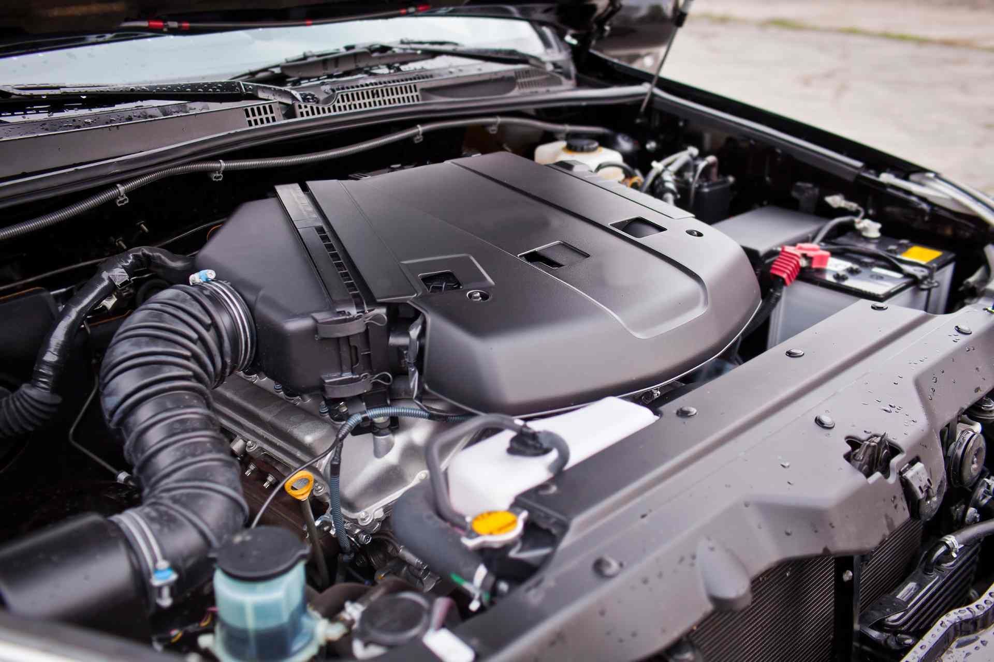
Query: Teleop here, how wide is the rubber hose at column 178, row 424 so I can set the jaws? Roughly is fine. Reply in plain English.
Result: Measured across, the rubber hose at column 178, row 424 comes to 0.1 m.
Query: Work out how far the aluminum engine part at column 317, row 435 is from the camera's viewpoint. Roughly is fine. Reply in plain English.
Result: The camera is separated from the aluminum engine part at column 317, row 435 by 1.3 m.
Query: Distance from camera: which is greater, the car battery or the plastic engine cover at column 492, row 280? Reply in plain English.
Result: Depth comparison of the car battery and the plastic engine cover at column 492, row 280: the farther is the car battery.
